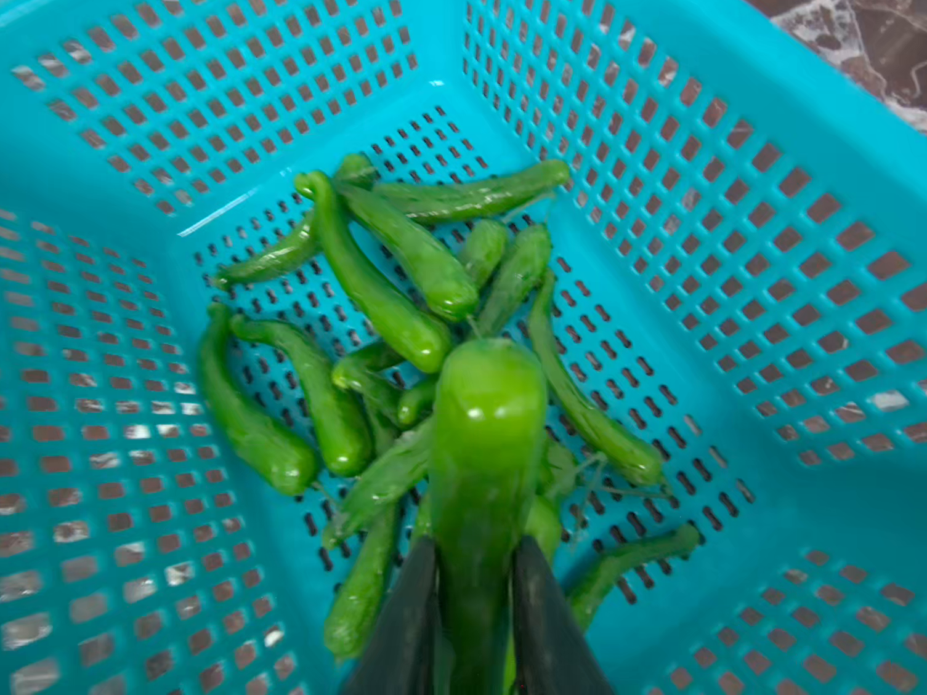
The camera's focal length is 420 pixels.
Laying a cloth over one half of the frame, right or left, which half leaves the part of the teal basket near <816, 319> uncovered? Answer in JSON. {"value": "left"}
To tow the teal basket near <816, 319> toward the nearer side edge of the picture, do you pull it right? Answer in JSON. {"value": "yes"}
